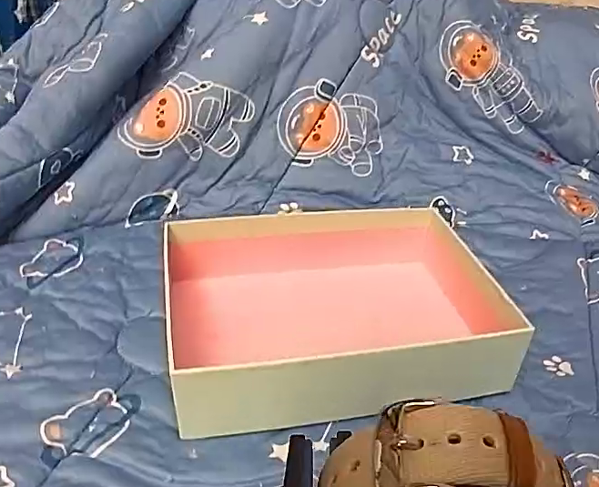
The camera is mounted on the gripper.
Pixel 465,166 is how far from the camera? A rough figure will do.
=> About 55 cm
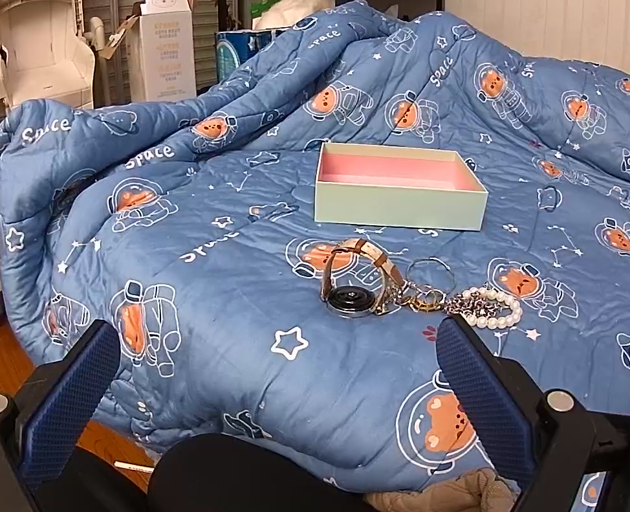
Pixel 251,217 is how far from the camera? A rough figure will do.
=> About 45 cm
